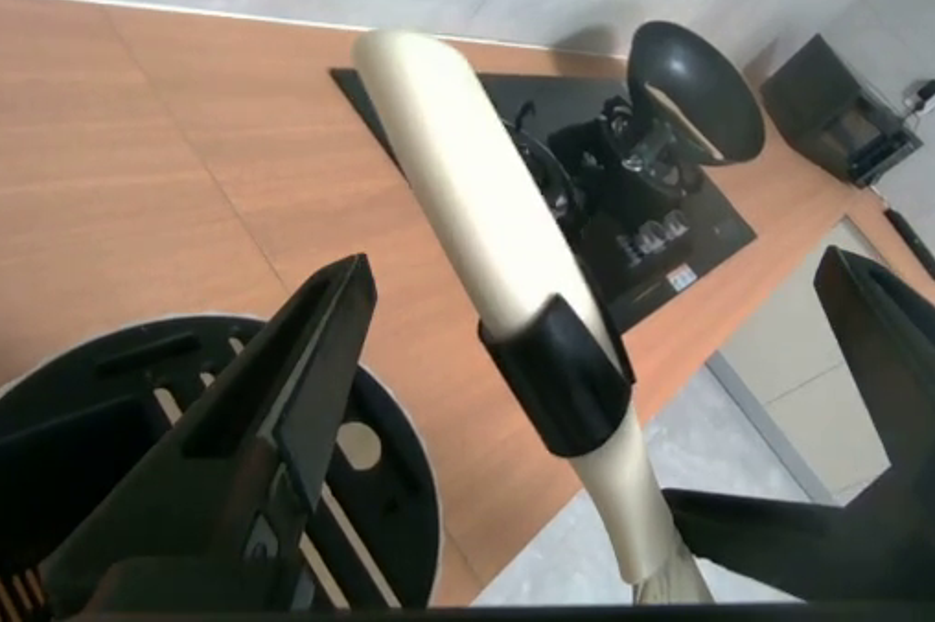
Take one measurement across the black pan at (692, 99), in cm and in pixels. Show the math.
Actual span ≈ 26.5 cm
Endpoints: (631, 49), (758, 153)
Span in the image = √((758 − 631)² + (153 − 49)²) = 164 px
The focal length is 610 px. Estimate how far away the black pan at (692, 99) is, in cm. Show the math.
Distance = focal length × actual span / span in the image = 610 × 26.5 / 164 = 98.6 cm
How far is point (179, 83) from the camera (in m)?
0.524
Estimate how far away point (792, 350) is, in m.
1.922
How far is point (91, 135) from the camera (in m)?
0.440
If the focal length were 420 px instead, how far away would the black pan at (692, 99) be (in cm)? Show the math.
Distance = focal length × actual span / span in the image = 420 × 26.5 / 164 = 67.9 cm
